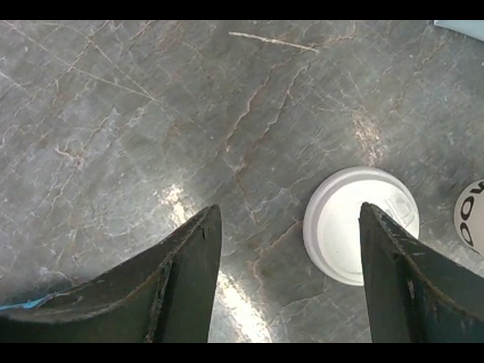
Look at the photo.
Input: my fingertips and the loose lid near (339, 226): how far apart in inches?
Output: approx. 7.4 inches
